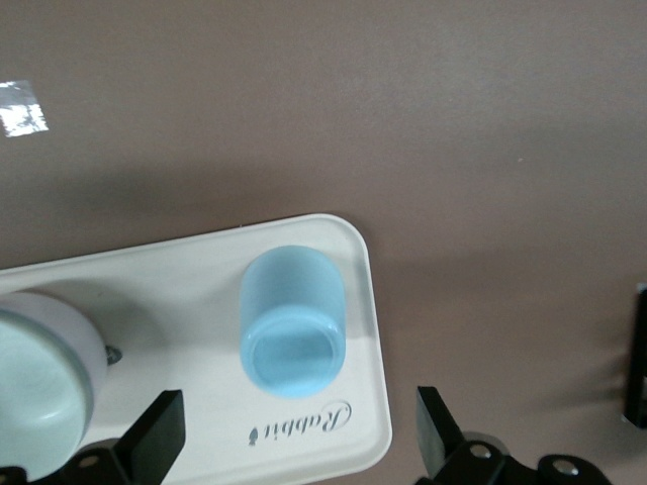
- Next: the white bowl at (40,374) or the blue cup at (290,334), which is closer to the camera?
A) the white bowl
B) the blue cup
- B
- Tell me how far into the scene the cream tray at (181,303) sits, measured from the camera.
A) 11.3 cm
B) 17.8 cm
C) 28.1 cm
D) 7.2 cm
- C
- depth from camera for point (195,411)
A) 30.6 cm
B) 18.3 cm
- A
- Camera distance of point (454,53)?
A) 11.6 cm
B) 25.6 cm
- B
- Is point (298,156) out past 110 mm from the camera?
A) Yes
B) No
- A
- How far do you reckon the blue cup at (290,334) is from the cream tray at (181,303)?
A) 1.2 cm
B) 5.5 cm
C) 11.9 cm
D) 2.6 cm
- C
